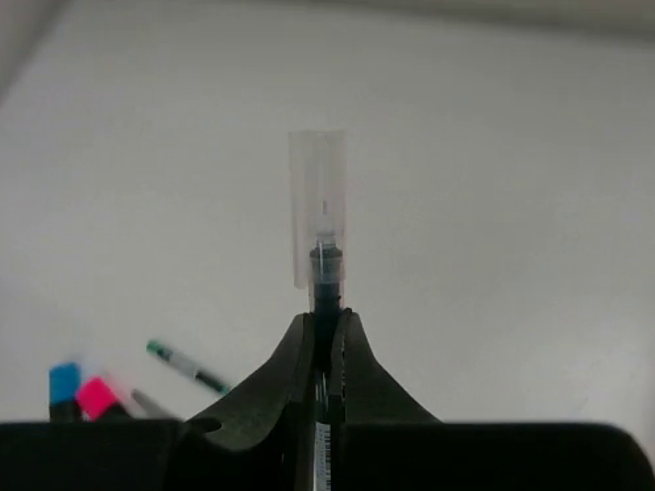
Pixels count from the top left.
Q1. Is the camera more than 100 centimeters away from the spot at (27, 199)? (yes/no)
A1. no

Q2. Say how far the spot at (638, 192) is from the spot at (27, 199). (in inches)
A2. 22.6 inches

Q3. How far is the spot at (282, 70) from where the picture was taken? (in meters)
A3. 0.512 meters

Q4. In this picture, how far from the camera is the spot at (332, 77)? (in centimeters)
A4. 48.9 centimeters

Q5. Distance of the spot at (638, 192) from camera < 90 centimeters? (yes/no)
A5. yes

